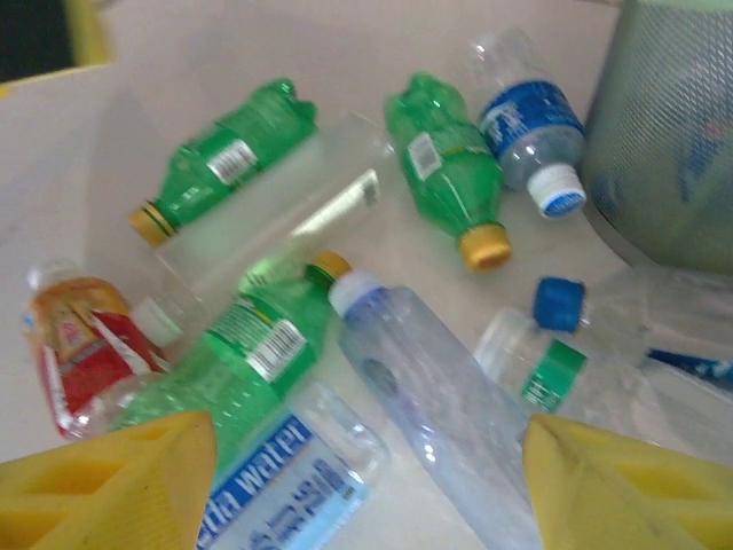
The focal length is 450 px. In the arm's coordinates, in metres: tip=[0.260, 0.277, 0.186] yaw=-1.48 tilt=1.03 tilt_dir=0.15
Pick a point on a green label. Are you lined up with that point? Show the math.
Green label: pixel (548, 386)
Where the gripper would land if lowered straight down: (400, 507)
Error right in the picture ≈ 0.076 m
Error up in the picture ≈ 0.048 m
Picture right, in the arm's axes = (cos(yaw), sin(yaw)) = (cos(-1.48), sin(-1.48)) = (0.091, -0.996)
Picture up, in the arm's axes = (-sin(yaw), cos(yaw)) = (0.996, 0.091)
Move = error right × picture right + error up × picture up = 0.076 × (0.091, -0.996) + 0.048 × (0.996, 0.091) = (0.055, -0.071) m
Goal = tip + move = (0.260, 0.277) + (0.055, -0.071) = (0.315, 0.206) m
Length of the move = √(0.055² + (-0.071)²) = 0.090 m
Lined up (within 0.02 m)? 0.090 ≥ 0.02, so no
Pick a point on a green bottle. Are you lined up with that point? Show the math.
Green bottle: pixel (454, 177)
Where the gripper would land if lowered straight down: (400, 507)
Error right in the picture ≈ 0.041 m
Error up in the picture ≈ 0.178 m
Picture right, in the arm's axes = (cos(yaw), sin(yaw)) = (cos(-1.48), sin(-1.48)) = (0.091, -0.996)
Picture up, in the arm's axes = (-sin(yaw), cos(yaw)) = (0.996, 0.091)
Move = error right × picture right + error up × picture up = 0.041 × (0.091, -0.996) + 0.178 × (0.996, 0.091) = (0.181, -0.025) m
Goal = tip + move = (0.260, 0.277) + (0.181, -0.025) = (0.441, 0.252) m
Length of the move = √(0.181² + (-0.025)²) = 0.183 m
Lined up (within 0.02 m)? 0.183 ≥ 0.02, so no
